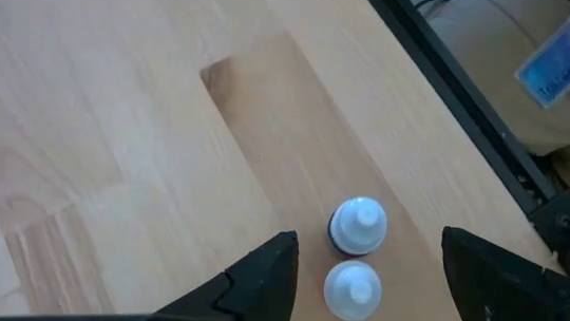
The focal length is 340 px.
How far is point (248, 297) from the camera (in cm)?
6.4
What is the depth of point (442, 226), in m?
0.142
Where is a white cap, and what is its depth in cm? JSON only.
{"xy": [358, 226], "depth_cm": 10.2}
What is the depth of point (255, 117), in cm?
15.0
